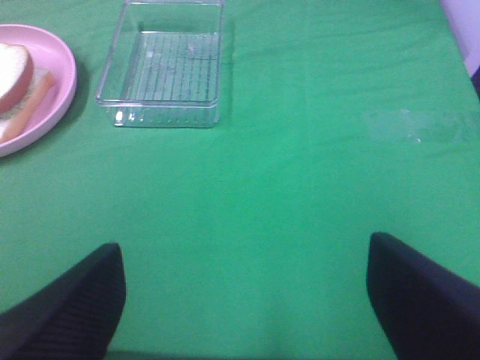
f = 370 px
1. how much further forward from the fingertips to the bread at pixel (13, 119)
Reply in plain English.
That'd be 0.31 metres.
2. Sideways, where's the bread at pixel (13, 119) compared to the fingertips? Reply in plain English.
Just about 0.24 metres to the left.
